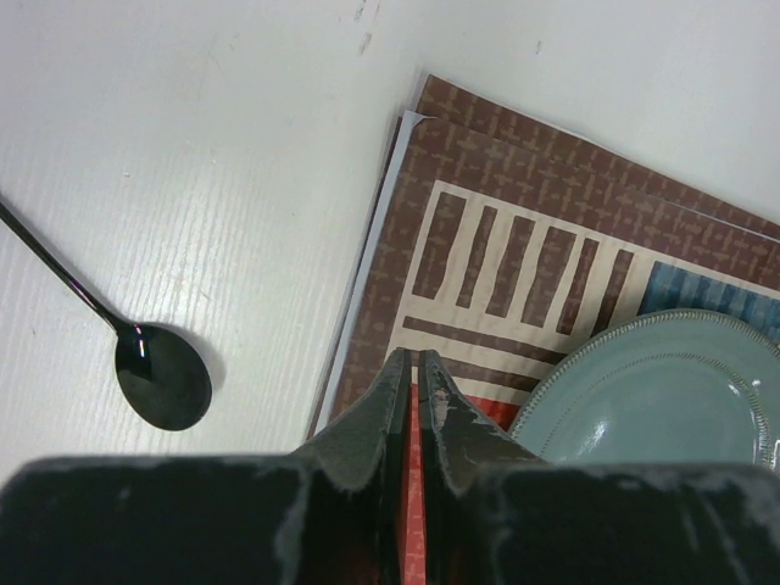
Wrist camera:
Q1. Of the two sideways gaps around the plate at (677, 390), is the gap to the left border the smaller one?
[1] no
[2] yes
A1. [1] no

Q2. Which vertical edge of the picture, right or left, is nearest to the plate at (677, 390)?
[1] left
[2] right
A2. [2] right

